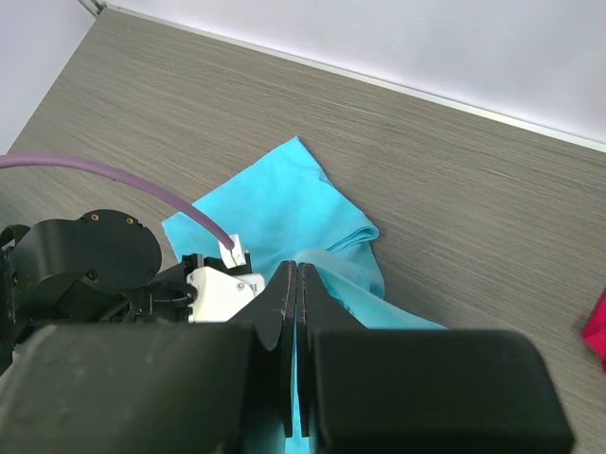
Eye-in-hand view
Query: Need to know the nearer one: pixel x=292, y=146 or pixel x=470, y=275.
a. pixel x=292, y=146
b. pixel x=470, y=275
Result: b
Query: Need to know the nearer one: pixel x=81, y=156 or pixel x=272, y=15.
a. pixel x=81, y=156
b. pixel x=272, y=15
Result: b
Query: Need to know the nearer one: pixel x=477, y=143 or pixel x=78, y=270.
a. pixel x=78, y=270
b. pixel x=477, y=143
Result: a
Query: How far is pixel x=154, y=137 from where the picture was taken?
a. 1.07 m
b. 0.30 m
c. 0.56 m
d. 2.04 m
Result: c
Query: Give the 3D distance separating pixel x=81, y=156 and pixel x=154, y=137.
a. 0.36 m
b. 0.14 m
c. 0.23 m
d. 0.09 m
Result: b
